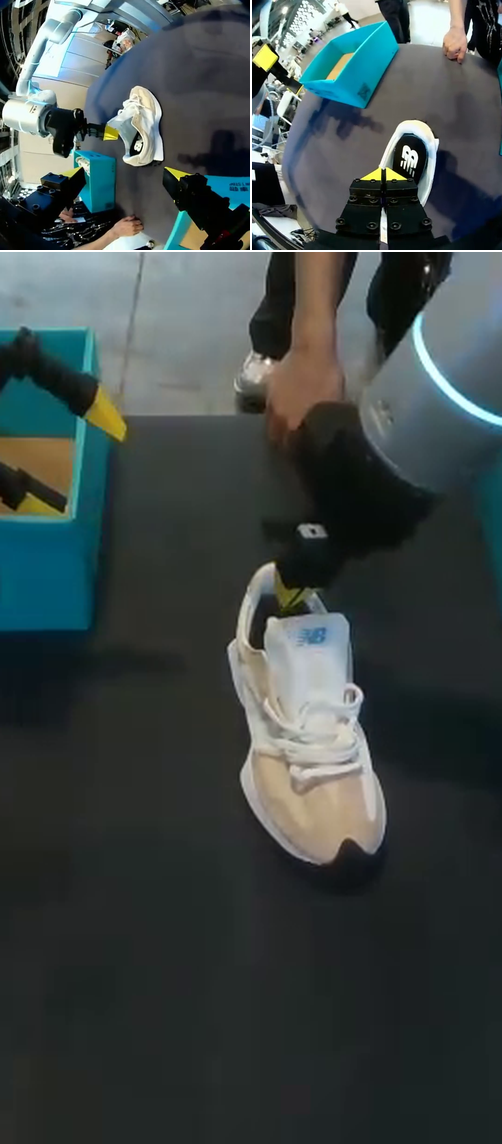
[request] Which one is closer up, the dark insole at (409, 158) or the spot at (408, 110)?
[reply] The dark insole at (409, 158).
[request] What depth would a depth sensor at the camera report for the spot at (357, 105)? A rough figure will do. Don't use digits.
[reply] Thirty-three centimetres.
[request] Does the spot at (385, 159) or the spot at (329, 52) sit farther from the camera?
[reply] The spot at (329, 52).
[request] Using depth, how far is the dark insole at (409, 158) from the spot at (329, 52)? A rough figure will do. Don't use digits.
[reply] Sixty-three centimetres.
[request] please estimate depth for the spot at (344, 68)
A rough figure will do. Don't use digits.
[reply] Twenty-two centimetres.
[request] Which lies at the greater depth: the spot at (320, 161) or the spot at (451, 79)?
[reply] The spot at (320, 161).
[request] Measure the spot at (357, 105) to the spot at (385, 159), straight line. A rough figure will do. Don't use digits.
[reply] Twenty-one centimetres.
